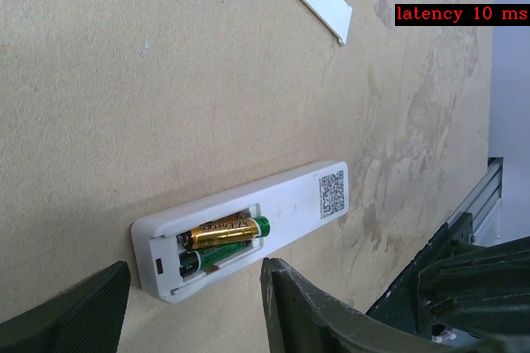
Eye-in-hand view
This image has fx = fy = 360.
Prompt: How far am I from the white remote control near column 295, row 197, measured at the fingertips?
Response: 7.6 centimetres

